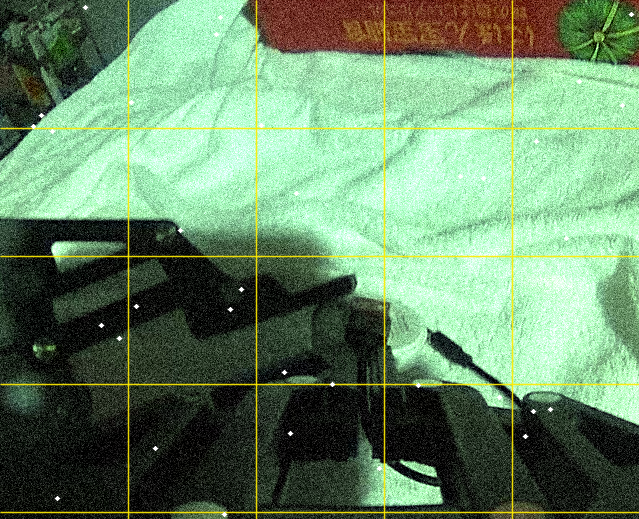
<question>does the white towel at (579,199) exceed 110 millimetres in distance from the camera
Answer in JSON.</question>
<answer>{"result": true}</answer>
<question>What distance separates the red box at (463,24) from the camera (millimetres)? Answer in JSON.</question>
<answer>{"result_mm": 336}</answer>
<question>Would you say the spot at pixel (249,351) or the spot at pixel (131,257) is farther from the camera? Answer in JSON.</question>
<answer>{"result": "spot at pixel (249,351)"}</answer>
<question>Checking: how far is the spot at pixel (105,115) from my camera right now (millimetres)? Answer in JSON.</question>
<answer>{"result_mm": 458}</answer>
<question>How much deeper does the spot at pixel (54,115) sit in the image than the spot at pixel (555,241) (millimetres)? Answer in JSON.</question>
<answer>{"result_mm": 267}</answer>
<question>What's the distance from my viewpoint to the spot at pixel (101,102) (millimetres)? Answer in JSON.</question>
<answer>{"result_mm": 476}</answer>
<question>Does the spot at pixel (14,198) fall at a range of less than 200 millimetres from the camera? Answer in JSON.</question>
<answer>{"result": false}</answer>
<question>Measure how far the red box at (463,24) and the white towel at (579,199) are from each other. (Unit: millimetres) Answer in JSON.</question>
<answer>{"result_mm": 173}</answer>
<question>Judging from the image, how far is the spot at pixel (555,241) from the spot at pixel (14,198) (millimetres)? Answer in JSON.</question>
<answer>{"result_mm": 401}</answer>
